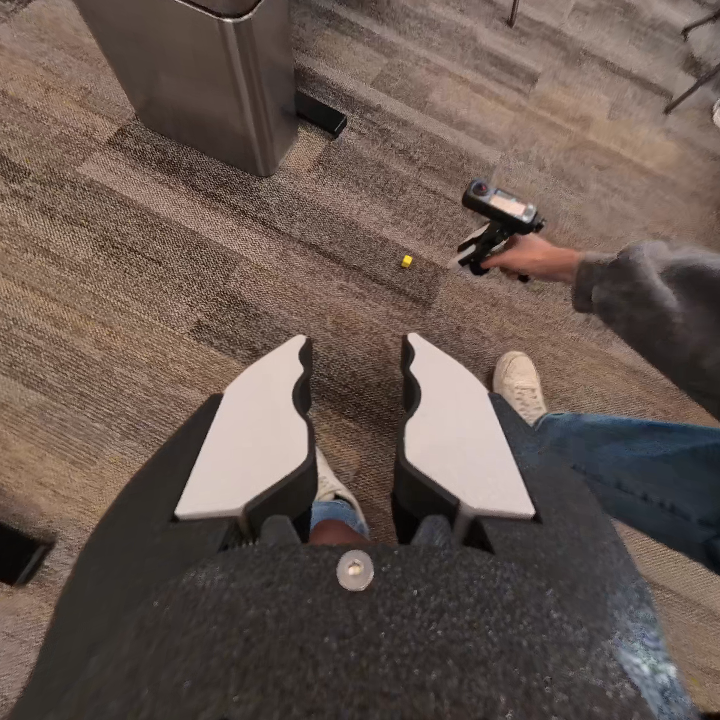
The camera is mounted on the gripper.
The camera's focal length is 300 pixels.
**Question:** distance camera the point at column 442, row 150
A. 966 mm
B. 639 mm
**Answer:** A. 966 mm

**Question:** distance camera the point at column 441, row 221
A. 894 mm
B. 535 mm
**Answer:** A. 894 mm

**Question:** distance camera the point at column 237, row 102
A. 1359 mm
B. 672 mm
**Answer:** B. 672 mm

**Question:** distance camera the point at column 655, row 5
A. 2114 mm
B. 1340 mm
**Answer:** B. 1340 mm

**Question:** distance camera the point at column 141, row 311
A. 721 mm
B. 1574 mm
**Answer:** A. 721 mm

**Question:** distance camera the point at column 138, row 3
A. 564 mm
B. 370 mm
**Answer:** A. 564 mm

